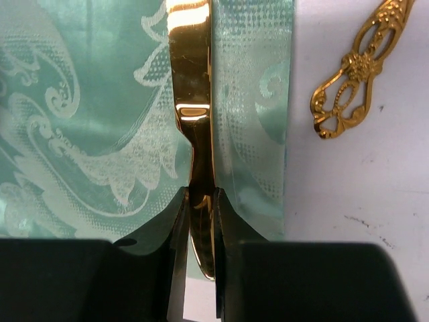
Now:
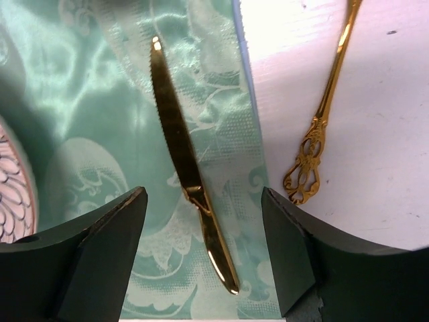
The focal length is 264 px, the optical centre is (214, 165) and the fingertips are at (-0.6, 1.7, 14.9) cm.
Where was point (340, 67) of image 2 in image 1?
out of view
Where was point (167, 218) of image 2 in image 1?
[130, 133]
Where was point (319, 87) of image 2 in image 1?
out of view
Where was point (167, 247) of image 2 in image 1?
[129, 177]
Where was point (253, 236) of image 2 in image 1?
[251, 175]
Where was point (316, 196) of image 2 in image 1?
[357, 129]
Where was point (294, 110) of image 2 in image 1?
out of view
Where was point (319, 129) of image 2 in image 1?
[401, 3]
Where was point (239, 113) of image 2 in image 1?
out of view
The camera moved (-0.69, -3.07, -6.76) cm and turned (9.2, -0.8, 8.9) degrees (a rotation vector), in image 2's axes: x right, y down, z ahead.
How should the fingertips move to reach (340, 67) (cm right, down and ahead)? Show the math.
Same point in image 1: out of view, so can't triangulate
Depth by eye: about 15.8 cm
Right of the camera = (x - centre x) * depth / focal length = (340 - 214) * 15.8 / 264 = 7.5 cm
Down from the camera = (y - centre y) * depth / focal length = (67 - 165) * 15.8 / 264 = -5.9 cm
From the fingertips = (right, down, depth) - fingertips = (7.5, -5.9, 15.8) - (-0.6, 1.7, 14.9) = (8.1, -7.6, 0.9) cm
Between the fingers? no
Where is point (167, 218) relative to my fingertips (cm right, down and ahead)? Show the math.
Same point in image 1: (130, 133)
Lens distortion: small
With the camera's turn undone = (130, 133) rotated by (-9.2, 0.8, -8.9) degrees = (134, 188)
Shift in x = 134 - 167 = -33 px
Pixels from centre = 134 - 214 = -80 px
Depth = (focal length * move right - pixels from centre * move ahead) / shift = (264 * (-0.69) - (-80) * (-6.76)) / (-33) = (-182.16 - 540.8) / (-33) = -722.96 / (-33) = 21.9 cm
Right of the camera = (x - centre x) * depth / focal length = (167 - 214) * 21.9 / 264 = -3.9 cm
Down from the camera = (y - centre y) * depth / focal length = (218 - 165) * 21.9 / 264 = 4.4 cm
From the fingertips = (right, down, depth) - fingertips = (-3.9, 4.4, 21.9) - (-0.6, 1.7, 14.9) = (-3.3, 2.7, 7.0) cm
Between the fingers? no
